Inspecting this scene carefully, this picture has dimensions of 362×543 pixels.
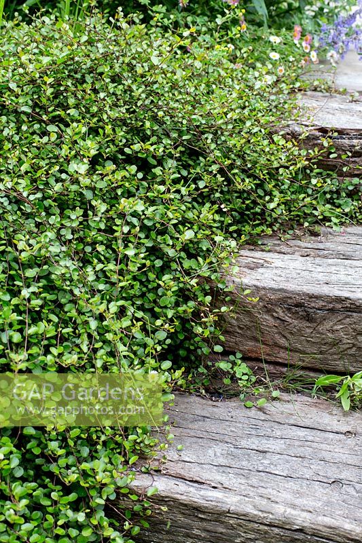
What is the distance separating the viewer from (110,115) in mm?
1994

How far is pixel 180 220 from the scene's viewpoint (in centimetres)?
196

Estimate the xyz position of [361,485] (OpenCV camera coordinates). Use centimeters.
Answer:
(53, 63, 153)

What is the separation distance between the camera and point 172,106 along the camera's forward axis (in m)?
2.07

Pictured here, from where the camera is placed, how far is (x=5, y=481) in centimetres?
134

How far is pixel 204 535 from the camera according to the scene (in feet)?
4.95

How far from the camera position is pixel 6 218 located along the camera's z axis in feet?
5.37

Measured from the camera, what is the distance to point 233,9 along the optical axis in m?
3.18

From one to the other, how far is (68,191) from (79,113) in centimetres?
43

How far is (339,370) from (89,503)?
1031 mm

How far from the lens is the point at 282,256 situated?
7.06ft

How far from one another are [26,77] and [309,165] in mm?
1312

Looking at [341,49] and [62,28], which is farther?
[341,49]

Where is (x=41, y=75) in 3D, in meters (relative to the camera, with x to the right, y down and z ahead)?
(-0.55, -0.77, 2.03)

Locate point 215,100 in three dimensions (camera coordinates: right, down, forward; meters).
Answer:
(0.14, -0.71, 2.17)

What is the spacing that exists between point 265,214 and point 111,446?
1.23 metres

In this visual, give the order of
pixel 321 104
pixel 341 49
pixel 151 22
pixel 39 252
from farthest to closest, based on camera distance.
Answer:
1. pixel 341 49
2. pixel 321 104
3. pixel 151 22
4. pixel 39 252

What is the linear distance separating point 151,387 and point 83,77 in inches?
51.2

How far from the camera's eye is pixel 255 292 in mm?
1962

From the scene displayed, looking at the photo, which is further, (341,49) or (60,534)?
(341,49)

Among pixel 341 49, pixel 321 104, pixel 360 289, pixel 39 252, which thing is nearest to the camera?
pixel 39 252

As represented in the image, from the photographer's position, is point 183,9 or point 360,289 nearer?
point 360,289

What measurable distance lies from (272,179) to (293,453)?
3.95ft
